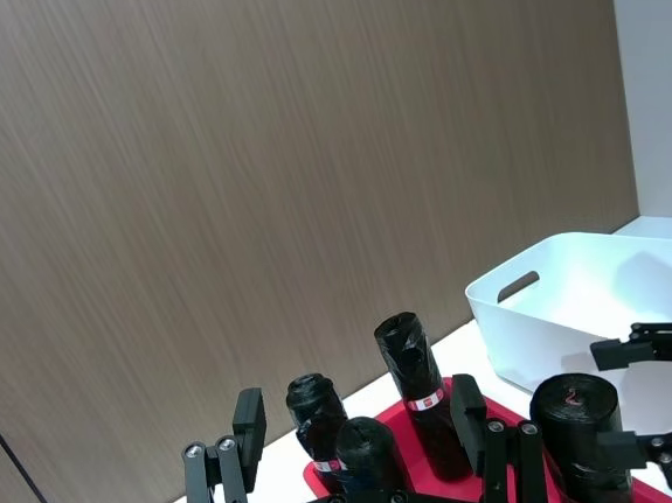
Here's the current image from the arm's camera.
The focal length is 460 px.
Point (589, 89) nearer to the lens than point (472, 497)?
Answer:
no
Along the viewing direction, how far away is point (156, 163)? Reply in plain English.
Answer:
47.7 centimeters.
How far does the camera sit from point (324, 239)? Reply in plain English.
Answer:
I'd say 57.3 centimeters.
